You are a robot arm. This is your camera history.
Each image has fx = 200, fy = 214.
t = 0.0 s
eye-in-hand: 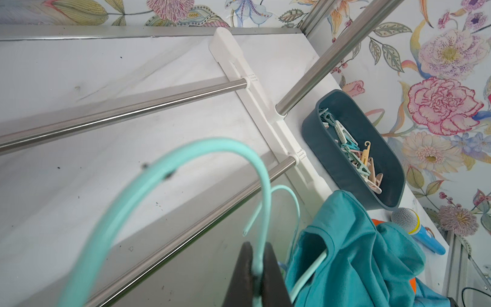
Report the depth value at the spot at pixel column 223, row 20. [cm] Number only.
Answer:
47.5
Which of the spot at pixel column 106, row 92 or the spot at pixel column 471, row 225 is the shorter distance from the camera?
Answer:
spot at pixel column 106, row 92
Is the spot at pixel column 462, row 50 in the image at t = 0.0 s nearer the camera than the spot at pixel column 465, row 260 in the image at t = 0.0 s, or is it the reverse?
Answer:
spot at pixel column 462, row 50 in the image at t = 0.0 s
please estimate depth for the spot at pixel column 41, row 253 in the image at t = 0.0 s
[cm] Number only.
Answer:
20.6
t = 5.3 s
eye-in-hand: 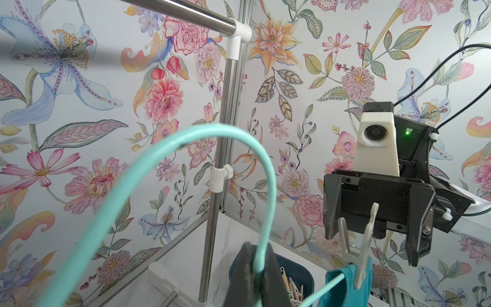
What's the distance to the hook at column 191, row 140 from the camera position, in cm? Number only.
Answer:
5.5
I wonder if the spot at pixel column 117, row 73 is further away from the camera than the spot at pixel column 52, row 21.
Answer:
yes
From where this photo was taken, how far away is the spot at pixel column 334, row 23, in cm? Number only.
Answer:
61.2
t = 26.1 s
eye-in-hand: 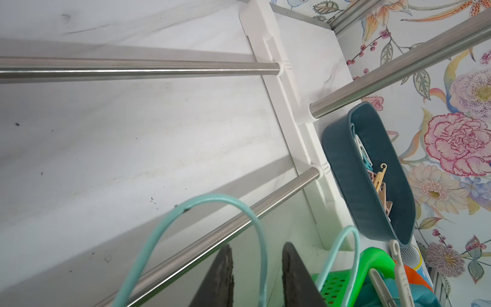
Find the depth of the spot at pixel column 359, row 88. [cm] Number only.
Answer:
22.6
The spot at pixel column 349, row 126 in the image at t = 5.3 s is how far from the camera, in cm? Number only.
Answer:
66.4
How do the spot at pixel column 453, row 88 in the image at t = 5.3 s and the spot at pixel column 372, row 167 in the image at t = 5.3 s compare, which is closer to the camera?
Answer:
spot at pixel column 372, row 167 in the image at t = 5.3 s
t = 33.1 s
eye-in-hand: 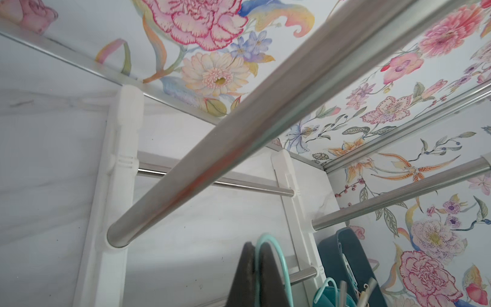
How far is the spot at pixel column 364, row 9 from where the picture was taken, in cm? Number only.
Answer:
5.5
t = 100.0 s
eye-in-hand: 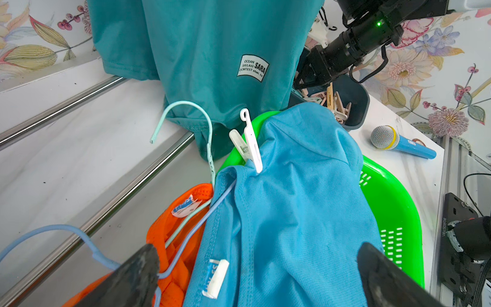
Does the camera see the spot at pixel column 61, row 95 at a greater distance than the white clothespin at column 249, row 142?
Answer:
yes
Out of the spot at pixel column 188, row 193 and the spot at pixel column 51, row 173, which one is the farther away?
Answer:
spot at pixel column 51, row 173
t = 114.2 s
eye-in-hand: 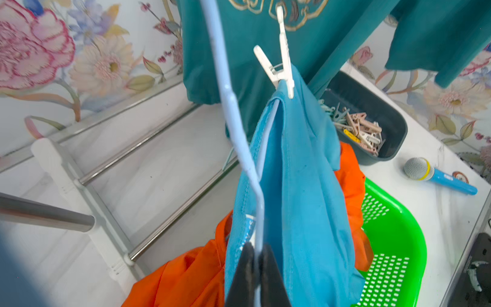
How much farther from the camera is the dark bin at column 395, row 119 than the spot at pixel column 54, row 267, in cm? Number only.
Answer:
12.3
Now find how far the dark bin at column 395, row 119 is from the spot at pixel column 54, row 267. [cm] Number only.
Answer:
72.9
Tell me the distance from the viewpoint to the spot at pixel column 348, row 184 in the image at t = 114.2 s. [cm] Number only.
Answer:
34.5
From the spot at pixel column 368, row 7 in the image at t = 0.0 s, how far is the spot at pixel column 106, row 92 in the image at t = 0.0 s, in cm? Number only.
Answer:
33.4
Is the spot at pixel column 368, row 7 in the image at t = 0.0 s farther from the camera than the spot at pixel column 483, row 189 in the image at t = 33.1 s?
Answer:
no
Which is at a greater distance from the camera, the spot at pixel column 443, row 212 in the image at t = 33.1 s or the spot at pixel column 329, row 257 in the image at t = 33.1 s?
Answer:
spot at pixel column 443, row 212 in the image at t = 33.1 s
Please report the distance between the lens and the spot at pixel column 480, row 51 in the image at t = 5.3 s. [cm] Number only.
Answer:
46.4
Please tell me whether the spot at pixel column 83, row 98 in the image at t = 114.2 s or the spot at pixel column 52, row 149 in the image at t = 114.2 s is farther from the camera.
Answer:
spot at pixel column 83, row 98 in the image at t = 114.2 s
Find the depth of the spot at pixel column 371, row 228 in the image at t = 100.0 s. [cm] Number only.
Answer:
24.7
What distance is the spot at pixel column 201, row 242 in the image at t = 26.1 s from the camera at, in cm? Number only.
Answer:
17.9
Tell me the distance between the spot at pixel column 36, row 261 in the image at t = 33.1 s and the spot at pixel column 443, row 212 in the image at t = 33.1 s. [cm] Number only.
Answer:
90.1
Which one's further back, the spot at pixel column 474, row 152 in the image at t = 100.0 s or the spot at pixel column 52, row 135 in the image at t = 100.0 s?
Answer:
spot at pixel column 474, row 152 in the image at t = 100.0 s
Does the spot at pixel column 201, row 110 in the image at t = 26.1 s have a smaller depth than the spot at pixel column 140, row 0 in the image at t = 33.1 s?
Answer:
yes
